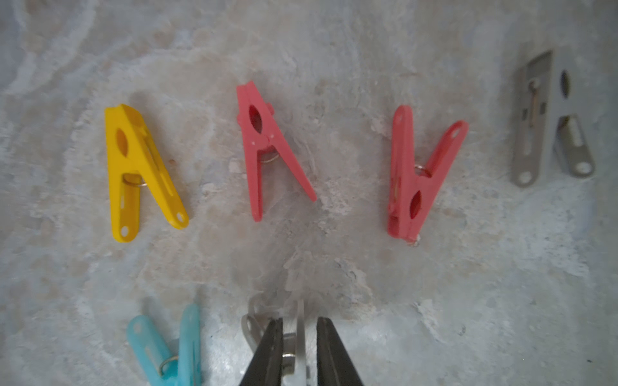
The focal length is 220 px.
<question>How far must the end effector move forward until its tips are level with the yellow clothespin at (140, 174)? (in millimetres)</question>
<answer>about 31 mm</answer>
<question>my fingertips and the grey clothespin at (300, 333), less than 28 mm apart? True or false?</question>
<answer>true</answer>
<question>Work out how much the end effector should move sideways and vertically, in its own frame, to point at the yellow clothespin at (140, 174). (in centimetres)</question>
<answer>left 7.3 cm / up 5.5 cm</answer>
